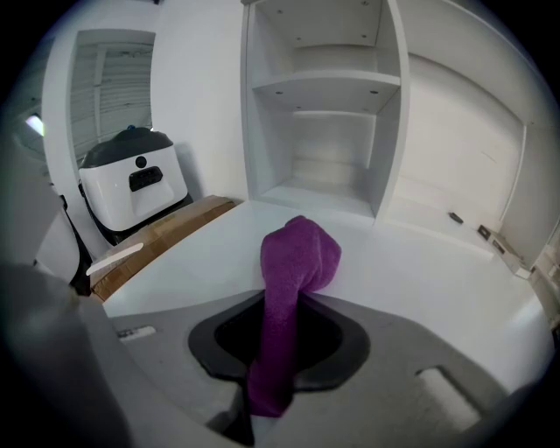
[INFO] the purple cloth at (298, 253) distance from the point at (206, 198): 0.630 meters
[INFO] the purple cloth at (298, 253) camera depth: 0.105 meters
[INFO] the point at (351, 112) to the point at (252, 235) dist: 0.428 meters
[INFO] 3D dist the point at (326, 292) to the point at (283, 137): 0.385 meters
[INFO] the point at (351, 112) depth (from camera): 0.287 meters
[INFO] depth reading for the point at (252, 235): 0.200 meters
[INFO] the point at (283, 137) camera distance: 0.337 meters
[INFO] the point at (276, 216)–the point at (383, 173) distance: 0.219 meters
